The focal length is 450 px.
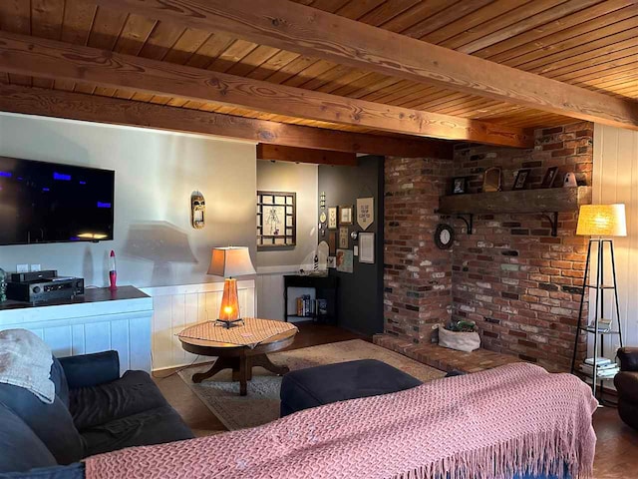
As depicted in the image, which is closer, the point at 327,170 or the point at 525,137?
the point at 525,137

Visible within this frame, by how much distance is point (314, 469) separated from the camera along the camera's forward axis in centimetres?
119

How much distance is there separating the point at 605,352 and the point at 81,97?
4598 mm

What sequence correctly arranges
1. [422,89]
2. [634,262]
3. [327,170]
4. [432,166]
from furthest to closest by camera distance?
[327,170] > [432,166] > [634,262] > [422,89]

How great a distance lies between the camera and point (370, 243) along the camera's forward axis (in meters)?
5.59

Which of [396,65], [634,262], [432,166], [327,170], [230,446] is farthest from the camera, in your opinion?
[327,170]

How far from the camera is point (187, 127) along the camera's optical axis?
351 cm

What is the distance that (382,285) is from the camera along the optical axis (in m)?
5.48

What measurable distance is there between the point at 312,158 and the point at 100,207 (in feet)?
8.37

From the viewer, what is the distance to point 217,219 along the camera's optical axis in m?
4.56

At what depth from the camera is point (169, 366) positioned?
14.1ft

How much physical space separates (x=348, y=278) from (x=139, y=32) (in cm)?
429

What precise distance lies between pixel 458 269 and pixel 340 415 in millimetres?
4033

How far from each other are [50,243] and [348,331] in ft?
11.7

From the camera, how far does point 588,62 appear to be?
2.49 meters

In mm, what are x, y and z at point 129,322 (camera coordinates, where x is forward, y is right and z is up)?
(3264, -1386, -608)

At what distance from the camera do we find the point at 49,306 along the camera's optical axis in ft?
9.59

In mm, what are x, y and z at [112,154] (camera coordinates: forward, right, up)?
(3967, -1835, 756)

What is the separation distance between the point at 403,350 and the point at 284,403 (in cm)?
259

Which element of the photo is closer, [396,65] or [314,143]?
[396,65]

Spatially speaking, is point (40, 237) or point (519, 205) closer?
point (40, 237)

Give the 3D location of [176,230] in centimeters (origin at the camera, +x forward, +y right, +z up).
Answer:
(434, -138, 9)

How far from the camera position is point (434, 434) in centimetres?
140
